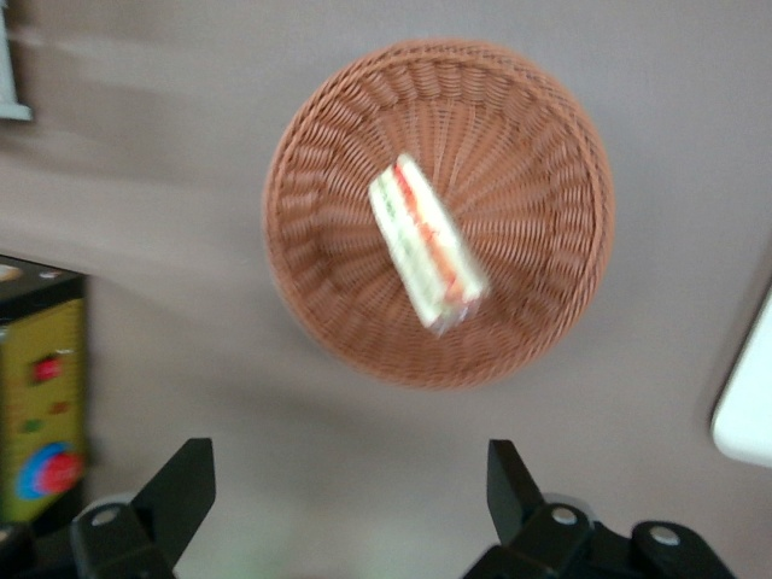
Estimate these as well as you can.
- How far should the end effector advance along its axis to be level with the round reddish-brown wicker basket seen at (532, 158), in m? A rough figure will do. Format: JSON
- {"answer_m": 0.27}
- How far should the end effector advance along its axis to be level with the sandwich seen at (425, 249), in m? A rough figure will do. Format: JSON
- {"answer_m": 0.20}
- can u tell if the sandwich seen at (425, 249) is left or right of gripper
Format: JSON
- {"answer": "right"}
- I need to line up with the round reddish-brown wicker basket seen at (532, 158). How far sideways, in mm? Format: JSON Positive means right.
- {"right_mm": 139}
